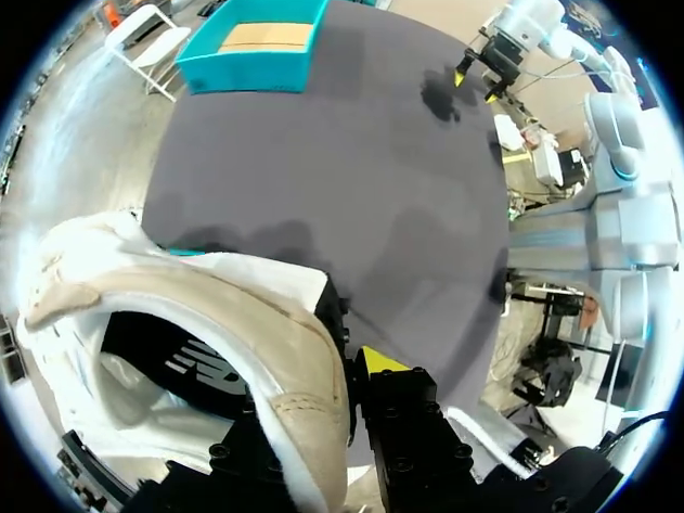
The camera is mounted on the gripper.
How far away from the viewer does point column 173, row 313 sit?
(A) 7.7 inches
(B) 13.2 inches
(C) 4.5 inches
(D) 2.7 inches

D

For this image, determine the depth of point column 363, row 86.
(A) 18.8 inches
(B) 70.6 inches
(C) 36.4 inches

A

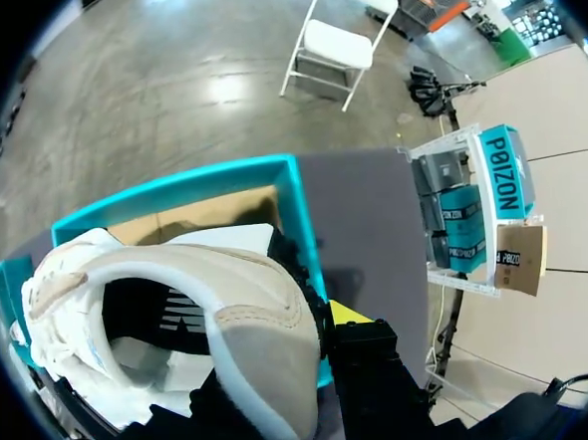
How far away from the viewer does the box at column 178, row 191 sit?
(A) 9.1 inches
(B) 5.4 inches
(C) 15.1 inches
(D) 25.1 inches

A

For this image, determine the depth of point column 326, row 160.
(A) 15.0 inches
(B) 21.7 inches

A

